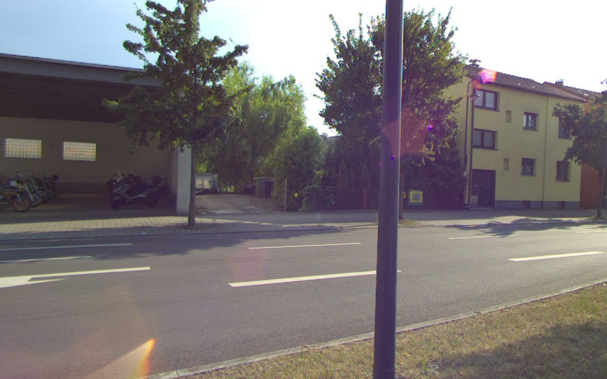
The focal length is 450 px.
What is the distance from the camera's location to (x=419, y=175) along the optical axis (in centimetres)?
2357

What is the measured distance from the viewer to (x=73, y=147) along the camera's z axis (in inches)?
1508

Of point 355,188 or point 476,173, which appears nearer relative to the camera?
point 355,188

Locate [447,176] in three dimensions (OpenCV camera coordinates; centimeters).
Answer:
(806, -70, 2456)

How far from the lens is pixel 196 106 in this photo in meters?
14.5

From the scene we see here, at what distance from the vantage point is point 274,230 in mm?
13897

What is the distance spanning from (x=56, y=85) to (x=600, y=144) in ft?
84.7

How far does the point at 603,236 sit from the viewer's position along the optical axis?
12725mm

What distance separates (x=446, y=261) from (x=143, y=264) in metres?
5.49

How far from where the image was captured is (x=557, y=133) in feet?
93.2

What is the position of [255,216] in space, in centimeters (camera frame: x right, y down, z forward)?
(-175, 97, 1698)

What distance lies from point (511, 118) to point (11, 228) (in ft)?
80.9

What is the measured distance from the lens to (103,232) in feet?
41.4

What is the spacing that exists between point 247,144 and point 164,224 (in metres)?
13.5

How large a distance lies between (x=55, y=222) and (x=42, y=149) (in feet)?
72.7

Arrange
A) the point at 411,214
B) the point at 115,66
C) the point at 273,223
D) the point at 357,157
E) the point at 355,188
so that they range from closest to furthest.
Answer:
the point at 273,223
the point at 115,66
the point at 411,214
the point at 355,188
the point at 357,157

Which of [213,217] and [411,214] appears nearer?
[213,217]

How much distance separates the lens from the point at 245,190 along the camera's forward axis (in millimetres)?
28275

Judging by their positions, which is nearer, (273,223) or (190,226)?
(190,226)

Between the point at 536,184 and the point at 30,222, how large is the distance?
26.4 meters

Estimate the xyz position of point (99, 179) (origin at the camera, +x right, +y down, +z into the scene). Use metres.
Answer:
(-14.63, -0.74, 34.56)

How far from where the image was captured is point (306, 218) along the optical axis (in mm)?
17111

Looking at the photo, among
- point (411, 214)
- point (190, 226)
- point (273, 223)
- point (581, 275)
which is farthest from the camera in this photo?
point (411, 214)
